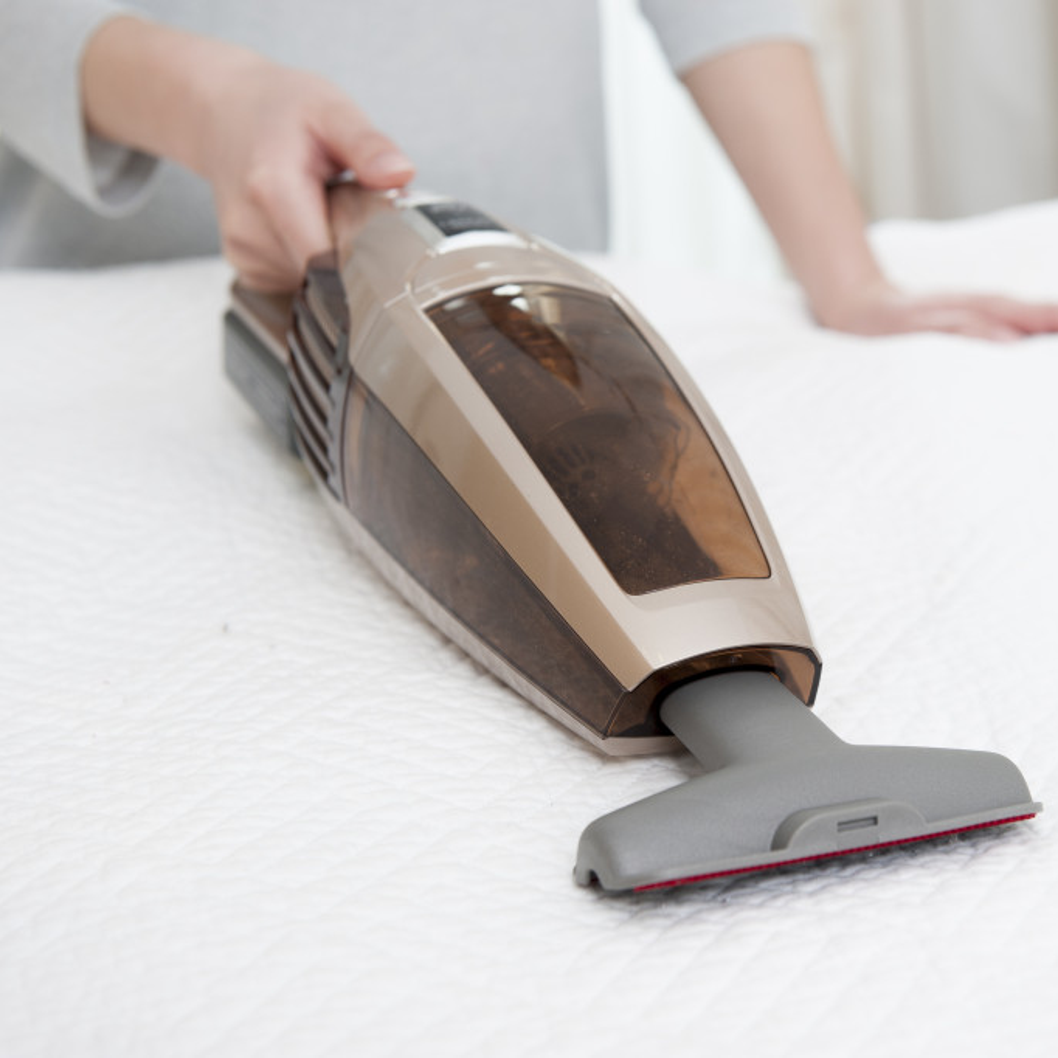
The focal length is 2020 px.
I'd like the real length of the gray nozzle attachment, please. No need to be exact.
Answer:
About 119 mm.
From the handheld vacuum cleaner near (580, 534), how far is the gray nozzle attachment near (787, 791)? No need to be exact.
Answer:
About 102 mm.
Width across the handheld vacuum cleaner, please. No need to be exact.
Answer:
About 101 mm.
